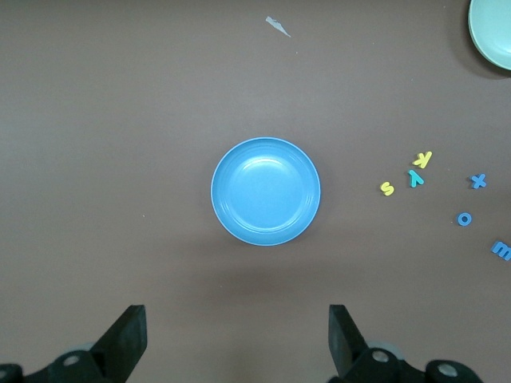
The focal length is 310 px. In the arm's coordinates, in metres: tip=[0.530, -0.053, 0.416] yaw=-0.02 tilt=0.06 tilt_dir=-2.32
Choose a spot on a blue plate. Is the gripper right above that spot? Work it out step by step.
Blue plate: pixel (265, 183)
Spot straight below the gripper: (261, 199)
Error right in the picture ≈ 0.008 m
Error up in the picture ≈ 0.028 m
Picture right, in the arm's axes = (cos(yaw), sin(yaw)) = (cos(-0.02), sin(-0.02)) = (1.000, -0.020)
Picture up, in the arm's axes = (-sin(yaw), cos(yaw)) = (0.020, 1.000)
Move = error right × picture right + error up × picture up = 0.008 × (1.000, -0.020) + 0.028 × (0.020, 1.000) = (0.009, 0.028) m
Goal = tip + move = (0.530, -0.053) + (0.009, 0.028) = (0.539, -0.025) m
Distance to move = √(0.009² + 0.028²) = 0.029 m
Lined up (within 0.02 m)? 0.029 ≥ 0.02, so no
